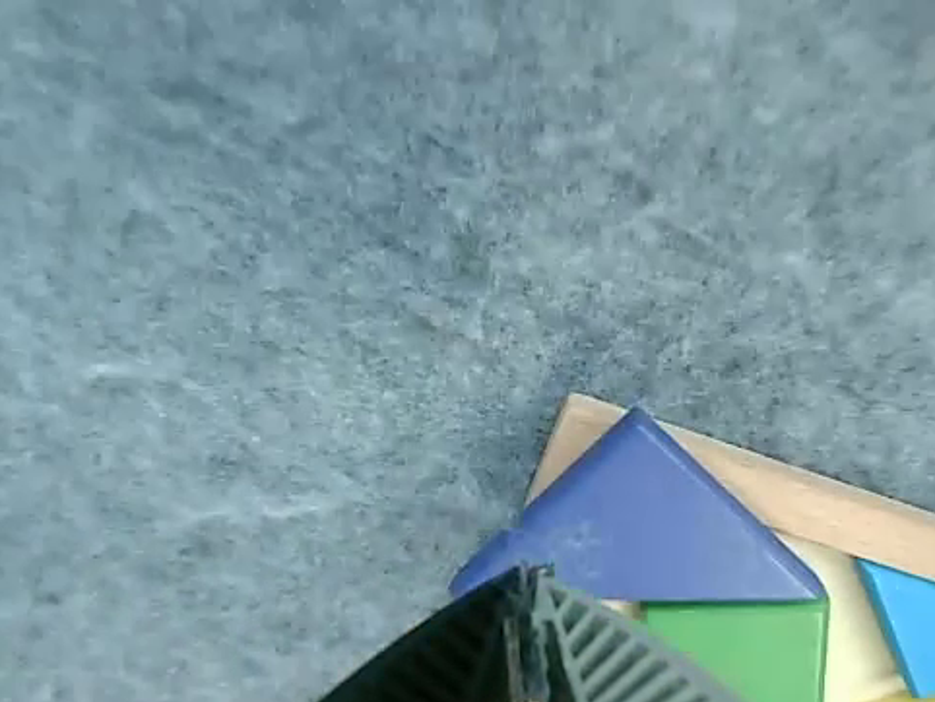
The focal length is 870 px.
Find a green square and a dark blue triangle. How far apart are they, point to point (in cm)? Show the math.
Green square: pixel (761, 650), depth ~ 16.3 cm
Dark blue triangle: pixel (633, 524), depth ~ 15.2 cm
Gap across the image ~ 3.5 cm
Depth gap = 16.3 - 15.2 = 1.1 cm
Total distance = sqrt(gap across the image**2 + depth gap**2) = sqrt(3.5**2 + 1.1**2) = 3.7 cm
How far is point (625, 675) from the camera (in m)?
0.104
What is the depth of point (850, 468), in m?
0.161
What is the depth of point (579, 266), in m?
0.146
